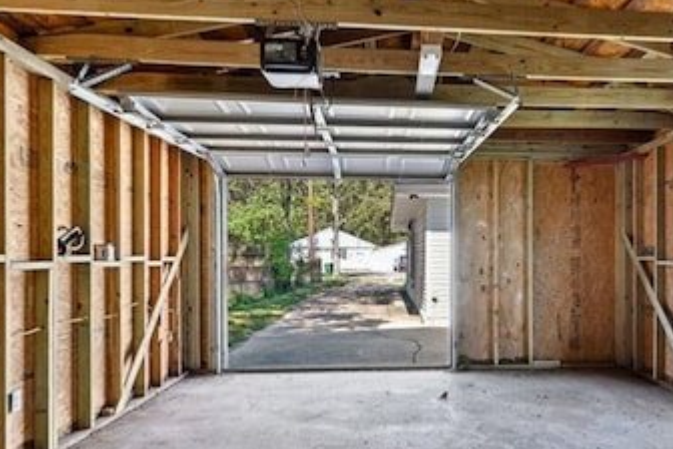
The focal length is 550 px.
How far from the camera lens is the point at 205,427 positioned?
429 cm

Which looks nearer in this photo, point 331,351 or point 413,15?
point 413,15

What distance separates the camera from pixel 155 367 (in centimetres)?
564

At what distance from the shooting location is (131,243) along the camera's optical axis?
16.9ft

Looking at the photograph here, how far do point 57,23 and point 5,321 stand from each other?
1.84 m

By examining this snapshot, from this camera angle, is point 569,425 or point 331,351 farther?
point 331,351

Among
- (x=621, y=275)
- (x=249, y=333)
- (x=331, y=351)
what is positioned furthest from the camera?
(x=249, y=333)

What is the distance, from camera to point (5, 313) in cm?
345

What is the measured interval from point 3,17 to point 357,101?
2.13 meters

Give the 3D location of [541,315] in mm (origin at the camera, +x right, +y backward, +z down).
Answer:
(2444, -6157, 1076)

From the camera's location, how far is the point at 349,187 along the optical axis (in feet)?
94.8

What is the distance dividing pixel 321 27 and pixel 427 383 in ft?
12.1

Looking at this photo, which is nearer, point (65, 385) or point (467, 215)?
point (65, 385)

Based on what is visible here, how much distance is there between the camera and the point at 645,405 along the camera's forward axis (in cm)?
436

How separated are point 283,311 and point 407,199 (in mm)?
3813

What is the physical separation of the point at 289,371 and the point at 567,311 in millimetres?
3288

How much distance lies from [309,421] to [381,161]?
9.16 ft

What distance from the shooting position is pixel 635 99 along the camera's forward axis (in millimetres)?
4280

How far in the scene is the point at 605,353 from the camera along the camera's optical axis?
19.8ft

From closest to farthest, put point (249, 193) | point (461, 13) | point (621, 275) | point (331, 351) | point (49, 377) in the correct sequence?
1. point (461, 13)
2. point (49, 377)
3. point (621, 275)
4. point (331, 351)
5. point (249, 193)

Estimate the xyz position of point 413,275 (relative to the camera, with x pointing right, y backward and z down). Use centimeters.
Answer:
(208, -1403, 133)

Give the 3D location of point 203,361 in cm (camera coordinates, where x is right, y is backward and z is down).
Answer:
(-141, -634, 153)

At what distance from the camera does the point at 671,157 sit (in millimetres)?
5078
